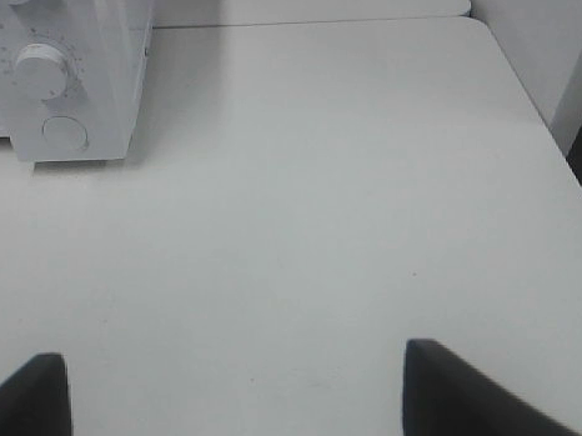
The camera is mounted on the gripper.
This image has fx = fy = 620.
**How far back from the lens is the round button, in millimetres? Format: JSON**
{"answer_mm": 491}

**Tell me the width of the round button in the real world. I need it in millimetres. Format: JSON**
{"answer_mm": 34}

